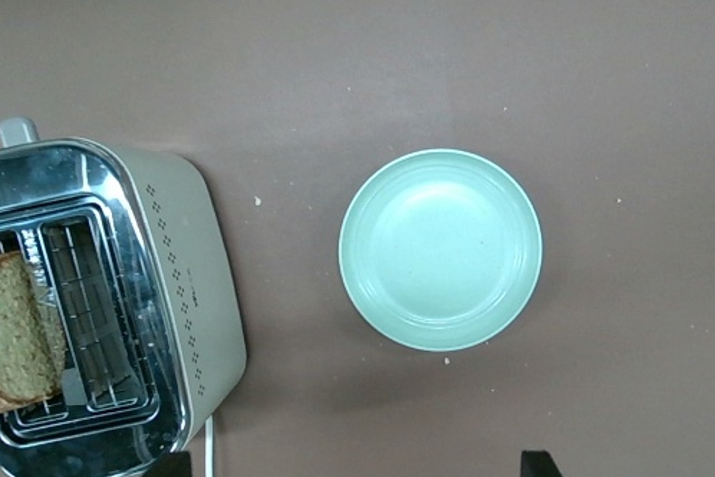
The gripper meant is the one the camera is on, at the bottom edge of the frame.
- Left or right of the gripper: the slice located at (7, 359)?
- Left.
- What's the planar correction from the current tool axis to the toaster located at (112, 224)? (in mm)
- Left by 183 mm; up by 62 mm.
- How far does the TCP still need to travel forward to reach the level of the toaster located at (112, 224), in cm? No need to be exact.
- 22 cm.
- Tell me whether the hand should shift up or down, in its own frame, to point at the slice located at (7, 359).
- Down.
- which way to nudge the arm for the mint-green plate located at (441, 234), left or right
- Right.
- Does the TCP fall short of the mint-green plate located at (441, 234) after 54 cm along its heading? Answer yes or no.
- No.
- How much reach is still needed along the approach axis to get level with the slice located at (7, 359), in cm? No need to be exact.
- 20 cm.
